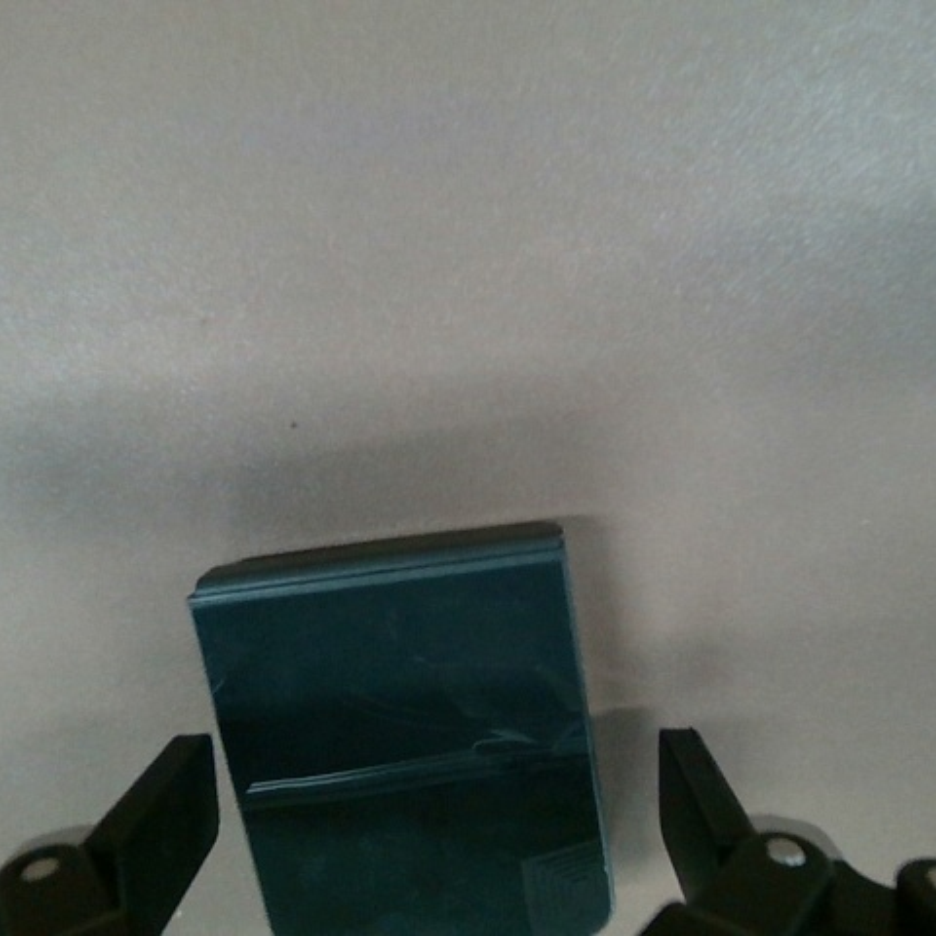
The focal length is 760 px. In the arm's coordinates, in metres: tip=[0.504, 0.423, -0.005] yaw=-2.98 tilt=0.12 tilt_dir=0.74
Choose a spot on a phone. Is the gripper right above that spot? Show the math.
Phone: pixel (402, 732)
Where the gripper would land: (438, 745)
Offset right in the picture ≈ -0.003 m
Offset up in the picture ≈ 0.015 m
Picture right, in the arm's axes = (cos(yaw), sin(yaw)) = (cos(-2.98), sin(-2.98)) = (-0.987, -0.161)
Picture up, in the arm's axes = (-sin(yaw), cos(yaw)) = (0.161, -0.987)
Move = offset right × picture right + offset up × picture up = -0.003 × (-0.987, -0.161) + 0.015 × (0.161, -0.987) = (0.005, -0.014) m
Goal = tip + move = (0.504, 0.423) + (0.005, -0.014) = (0.509, 0.409) m
Length of the move = √(0.005² + (-0.014)²) = 0.015 m
Lined up (within 0.02 m)? 0.015 < 0.02, so yes
